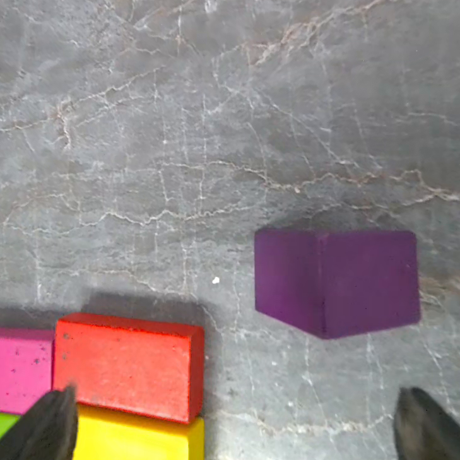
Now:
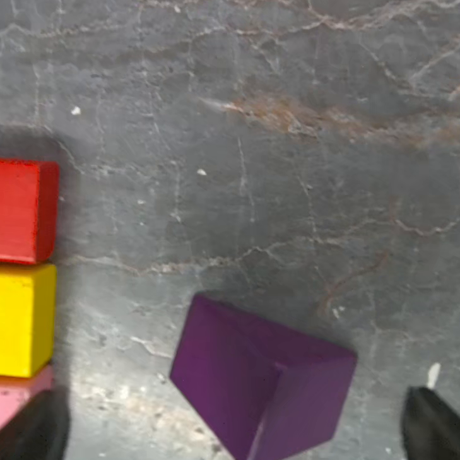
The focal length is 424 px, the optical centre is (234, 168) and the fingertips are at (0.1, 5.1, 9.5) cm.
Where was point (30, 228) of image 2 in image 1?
[184, 390]
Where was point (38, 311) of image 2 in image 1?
out of view
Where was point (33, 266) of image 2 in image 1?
[187, 426]
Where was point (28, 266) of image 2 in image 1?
[184, 425]
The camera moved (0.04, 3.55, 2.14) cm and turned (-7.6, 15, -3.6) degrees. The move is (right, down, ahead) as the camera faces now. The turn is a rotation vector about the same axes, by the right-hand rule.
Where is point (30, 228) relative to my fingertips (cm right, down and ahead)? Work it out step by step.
Same point in image 1: (184, 390)
Lens distortion: small, but non-square pixels can throw off triangulation
Depth by eye ≈ 13.0 cm
Right of the camera = (x − centre x) × depth ÷ focal length = (30 − 234) × 13.0 ÷ 424 = -6.3 cm
Down from the camera = (y − centre y) × depth ÷ focal length = (228 − 168) × 13.0 ÷ 424 = 1.8 cm
From the fingertips = (right, down, depth) − fingertips = (-6.3, 1.8, 13.0) − (0.1, 5.1, 9.5) = (-6.4, -3.3, 3.5) cm
Is that point where the fingertips would close? no
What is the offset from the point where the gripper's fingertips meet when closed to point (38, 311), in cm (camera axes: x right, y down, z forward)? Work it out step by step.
Same point in image 1: out of view, so can't triangulate
Depth by eye ≈ 13.4 cm
Right of the camera ≈ -6.2 cm
Down from the camera ≈ 4.2 cm
From the fingertips = (right, down, depth) − fingertips = (-6.2, 4.2, 13.4) − (0.1, 5.1, 9.5) = (-6.3, -0.9, 3.9) cm
Is that point where the fingertips would close? no
